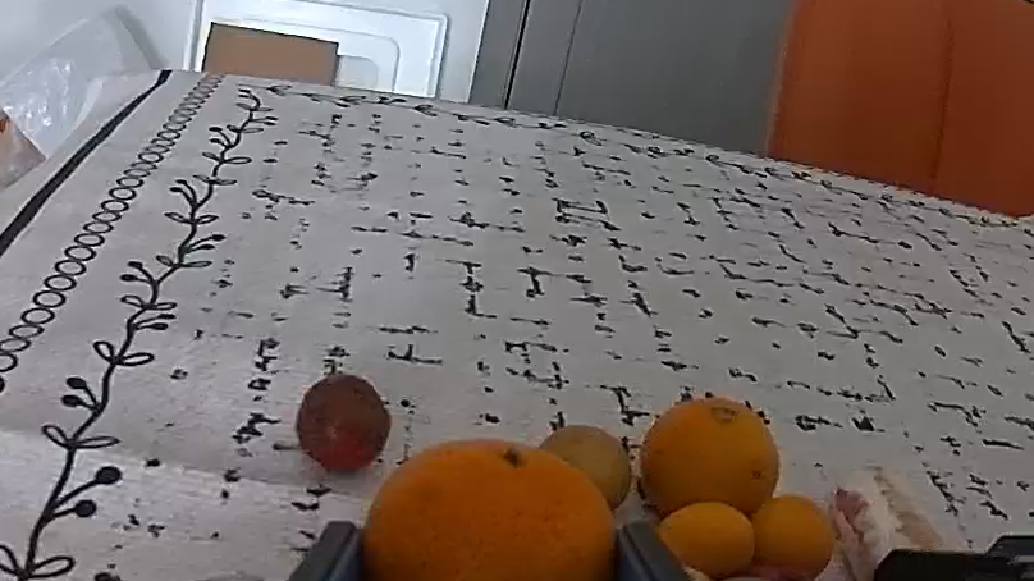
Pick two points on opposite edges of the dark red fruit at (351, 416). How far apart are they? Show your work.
True span ~ 2.5 cm
Opposite edges: (309, 459), (377, 391)
Span in the image = sqrt((377 - 309)**2 + (459 - 391)**2) = 96 px
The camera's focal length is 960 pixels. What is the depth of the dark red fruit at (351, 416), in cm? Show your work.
Depth = focal length * true span / span in the image = 960 * 2.5 / 96 = 25.0 cm
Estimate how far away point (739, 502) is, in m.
0.240
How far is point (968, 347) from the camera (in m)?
0.385
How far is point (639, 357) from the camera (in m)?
0.318
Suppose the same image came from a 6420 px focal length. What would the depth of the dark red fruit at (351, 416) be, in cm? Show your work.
Depth = focal length * true span / span in the image = 6420 * 2.5 / 96 = 167.2 cm
